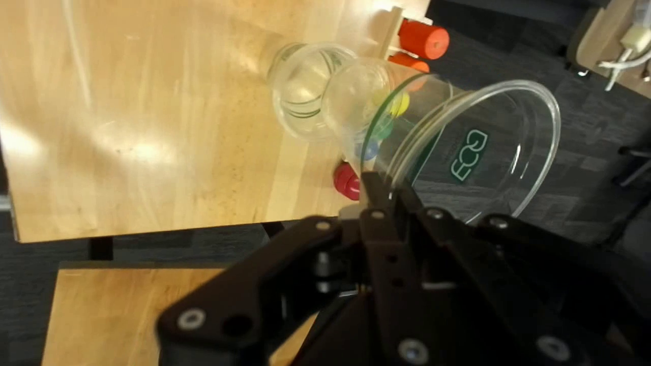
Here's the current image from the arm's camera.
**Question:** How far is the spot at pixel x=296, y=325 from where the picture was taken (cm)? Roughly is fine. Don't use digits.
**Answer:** eleven centimetres

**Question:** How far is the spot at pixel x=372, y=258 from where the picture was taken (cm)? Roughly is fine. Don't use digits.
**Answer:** ten centimetres

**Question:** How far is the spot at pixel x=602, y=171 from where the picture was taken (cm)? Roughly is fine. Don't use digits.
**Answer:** three hundred fifteen centimetres

